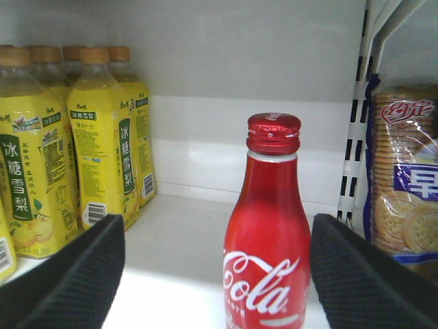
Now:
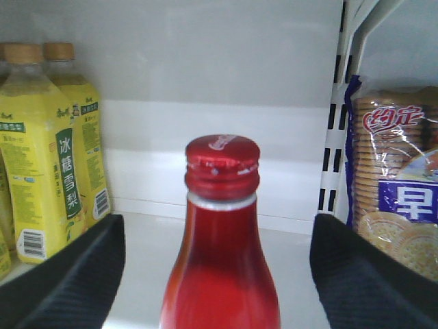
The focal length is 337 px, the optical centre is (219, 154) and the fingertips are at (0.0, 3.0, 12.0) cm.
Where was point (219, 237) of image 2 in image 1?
[271, 181]
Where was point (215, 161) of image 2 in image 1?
[271, 127]
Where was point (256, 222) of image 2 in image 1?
[296, 174]
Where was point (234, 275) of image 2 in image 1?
[280, 208]
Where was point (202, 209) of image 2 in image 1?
[259, 161]
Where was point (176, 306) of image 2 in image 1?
[240, 229]
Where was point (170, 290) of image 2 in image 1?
[233, 220]
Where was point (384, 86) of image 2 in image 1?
[400, 83]
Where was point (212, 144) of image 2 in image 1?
[268, 117]
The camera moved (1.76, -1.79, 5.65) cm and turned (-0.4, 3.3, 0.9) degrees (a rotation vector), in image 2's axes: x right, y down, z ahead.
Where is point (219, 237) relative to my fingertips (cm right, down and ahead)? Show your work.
Match in image 1: (271, 181)
Lens distortion: small
Corrected for the turn = (271, 181) rotated by (0.4, -3.3, -0.9) degrees = (252, 178)
Shift in y = 178 − 237 = -59 px
Pixels from centre = 178 − 154 = 24 px
Depth = (focal length × move down − pixels from centre × move ahead) ÷ shift = (337 × (-1.79) − 24 × 5.65) ÷ (-59) = (-603.23 − 135.6) ÷ (-59) = -738.83 ÷ (-59) = 12.5 cm
Right of the camera = (x − centre x) × depth ÷ focal length = (219 − 219) × 12.5 ÷ 337 = 0.0 cm
Down from the camera = (y − centre y) × depth ÷ focal length = (237 − 154) × 12.5 ÷ 337 = 3.1 cm
From the fingertips = (right, down, depth) − fingertips = (0.0, 3.1, 12.5) − (0.0, 3.0, 12.0) = (0.0, 0.1, 0.5) cm
Between the fingers? yes
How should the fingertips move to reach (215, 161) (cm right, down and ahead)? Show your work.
Match in image 1: (271, 127)
Lens distortion: small
Corrected for the turn = (271, 127) rotated by (0.4, -3.3, -0.9) degrees = (251, 124)
Shift in y = 124 − 161 = -37 px
Pixels from centre = 124 − 154 = -30 px
Depth = (focal length × move down − pixels from centre × move ahead) ÷ shift = (337 × (-1.79) − (-30) × 5.65) ÷ (-37) = (-603.23 − (-169.5)) ÷ (-37) = -433.73 ÷ (-37) = 11.7 cm
Right of the camera = (x − centre x) × depth ÷ focal length = (215 − 219) × 11.7 ÷ 337 = -0.1 cm
Down from the camera = (y − centre y) × depth ÷ focal length = (161 − 154) × 11.7 ÷ 337 = 0.2 cm
From the fingertips = (right, down, depth) − fingertips = (-0.1, 0.2, 11.7) − (0.0, 3.0, 12.0) = (-0.1, -2.8, -0.3) cm
Between the fingers? no
